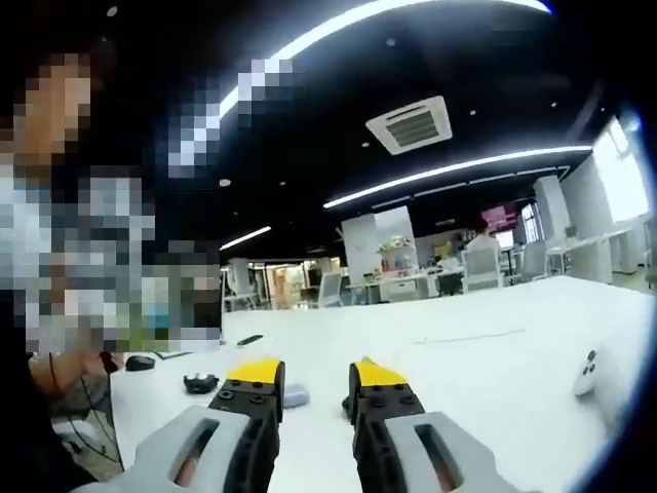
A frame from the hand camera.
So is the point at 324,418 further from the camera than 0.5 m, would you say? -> No.
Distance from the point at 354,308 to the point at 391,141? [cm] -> About 218.6 cm.
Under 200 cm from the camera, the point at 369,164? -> No.
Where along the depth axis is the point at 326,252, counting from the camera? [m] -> About 5.409 m.
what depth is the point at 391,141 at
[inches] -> About 89.6 in.
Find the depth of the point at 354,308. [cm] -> About 111.0 cm.
